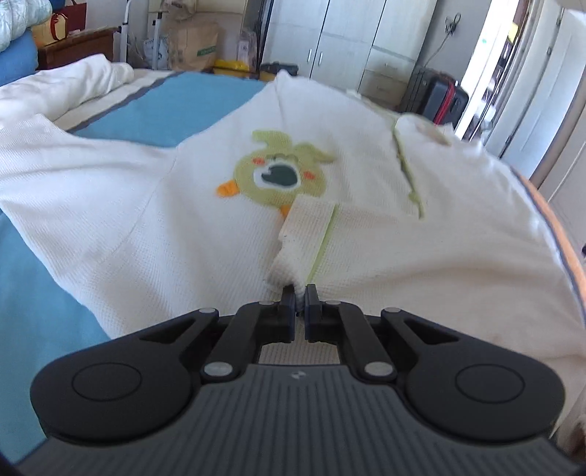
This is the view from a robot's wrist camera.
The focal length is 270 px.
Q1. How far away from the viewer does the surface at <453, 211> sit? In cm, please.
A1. Roughly 28.6 centimeters.

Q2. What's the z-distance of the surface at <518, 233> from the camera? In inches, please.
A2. Roughly 11.5 inches.

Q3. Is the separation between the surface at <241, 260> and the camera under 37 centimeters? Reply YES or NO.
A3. YES.

